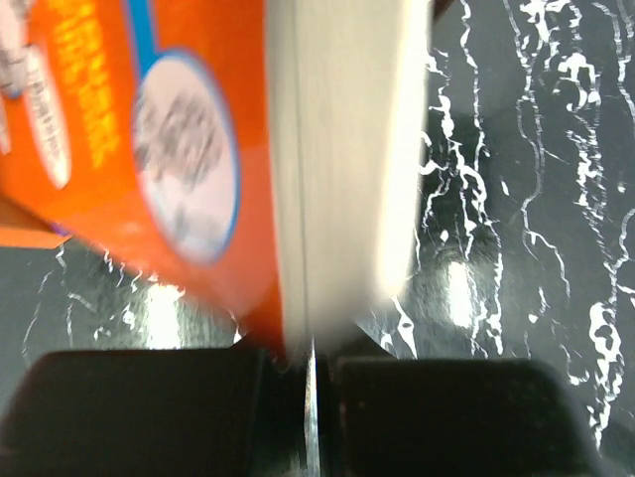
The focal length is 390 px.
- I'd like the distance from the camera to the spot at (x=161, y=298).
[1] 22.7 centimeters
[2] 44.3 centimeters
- 1
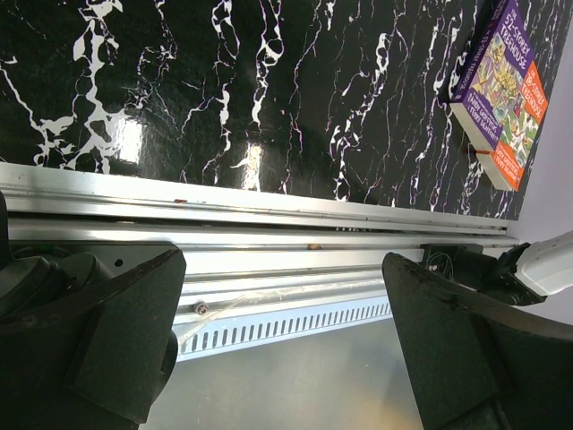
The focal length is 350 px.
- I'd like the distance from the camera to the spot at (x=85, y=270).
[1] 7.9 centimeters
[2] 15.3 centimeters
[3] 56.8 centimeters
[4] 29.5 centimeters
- 2
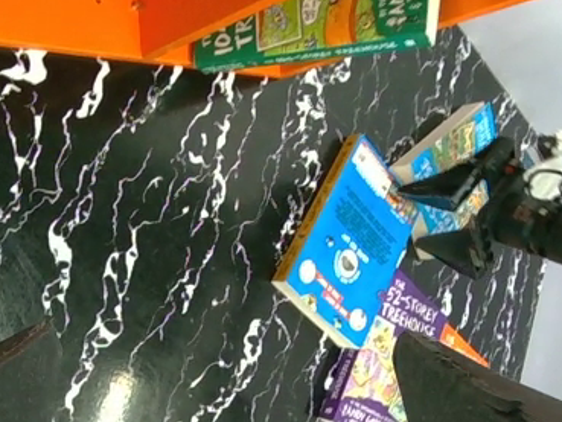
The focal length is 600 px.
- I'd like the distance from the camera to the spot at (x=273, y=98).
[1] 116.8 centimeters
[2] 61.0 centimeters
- 2
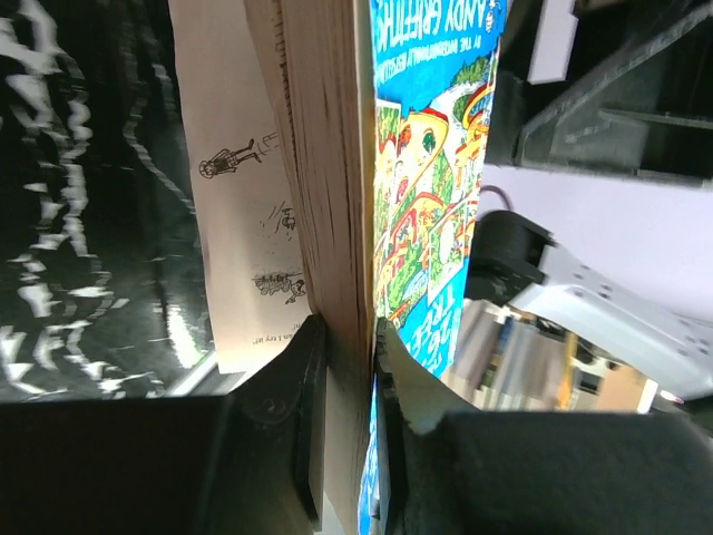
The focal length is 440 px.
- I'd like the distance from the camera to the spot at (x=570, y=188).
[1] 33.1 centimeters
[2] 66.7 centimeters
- 2
